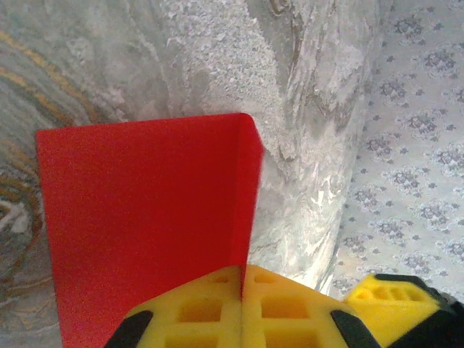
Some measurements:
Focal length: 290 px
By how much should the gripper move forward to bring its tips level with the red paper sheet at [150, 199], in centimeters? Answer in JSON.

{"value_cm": 2.1}

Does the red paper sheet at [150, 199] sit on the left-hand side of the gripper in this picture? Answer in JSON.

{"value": true}

